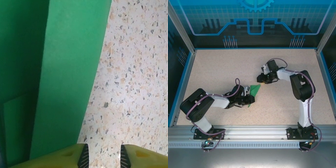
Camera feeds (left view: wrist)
**Question:** Would you need to slide right to line up with the folded green paper at pixel (72,65)?
A) No
B) Yes
**Answer:** A) No

**Question:** What up/down adjustment of the end effector, in its own frame, centers it on the folded green paper at pixel (72,65)?
A) up: 4.5 centimetres
B) down: 4.5 centimetres
**Answer:** A) up: 4.5 centimetres

